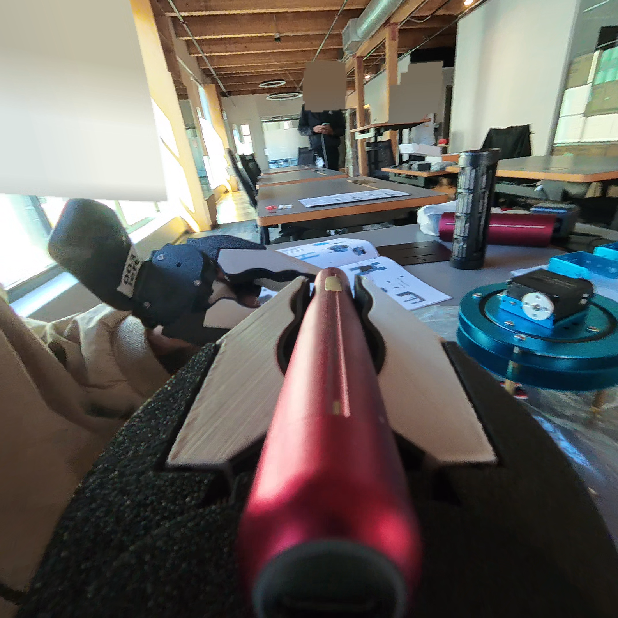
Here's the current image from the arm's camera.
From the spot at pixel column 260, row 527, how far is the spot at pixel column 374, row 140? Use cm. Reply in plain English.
Measured in 3D, the distance from the spot at pixel column 260, row 527 to the spot at pixel column 374, row 140 is 482.3 cm.

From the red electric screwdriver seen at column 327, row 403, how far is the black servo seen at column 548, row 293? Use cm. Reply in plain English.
Measured in 3D, the distance from the red electric screwdriver seen at column 327, row 403 to the black servo seen at column 548, row 293 is 22.4 cm.

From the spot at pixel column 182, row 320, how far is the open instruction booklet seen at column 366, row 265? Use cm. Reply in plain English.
Measured in 3D, the distance from the spot at pixel column 182, row 320 to the open instruction booklet seen at column 366, row 265 is 38.6 cm.

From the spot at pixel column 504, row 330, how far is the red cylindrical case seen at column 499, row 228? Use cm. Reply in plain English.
Measured in 3D, the distance from the spot at pixel column 504, row 330 to the red cylindrical case seen at column 499, row 228 is 45.8 cm.

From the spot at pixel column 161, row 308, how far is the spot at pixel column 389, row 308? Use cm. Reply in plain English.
Measured in 3D, the distance from the spot at pixel column 161, row 308 to the spot at pixel column 389, row 308 is 21.4 cm.

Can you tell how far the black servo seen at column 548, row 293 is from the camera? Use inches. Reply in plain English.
The z-distance from the camera to the black servo seen at column 548, row 293 is 8.0 in.

